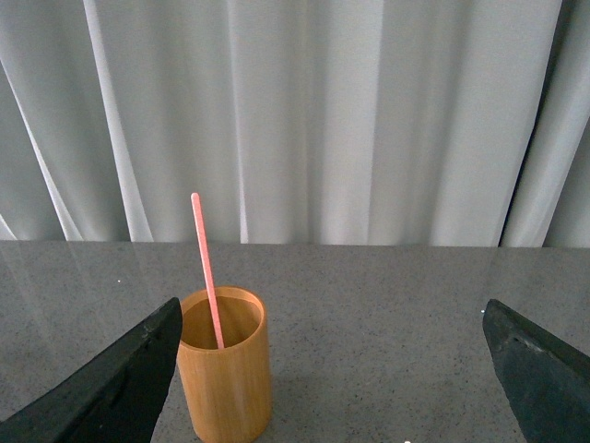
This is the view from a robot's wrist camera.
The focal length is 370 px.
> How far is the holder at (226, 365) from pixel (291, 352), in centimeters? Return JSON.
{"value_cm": 17.0}
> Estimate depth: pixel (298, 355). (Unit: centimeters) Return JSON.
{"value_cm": 43.6}
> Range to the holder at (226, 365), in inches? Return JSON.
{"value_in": 11.2}
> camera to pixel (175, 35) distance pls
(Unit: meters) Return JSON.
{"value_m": 0.515}
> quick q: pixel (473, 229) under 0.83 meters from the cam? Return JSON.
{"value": true}
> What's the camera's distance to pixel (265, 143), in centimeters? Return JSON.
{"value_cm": 56.0}
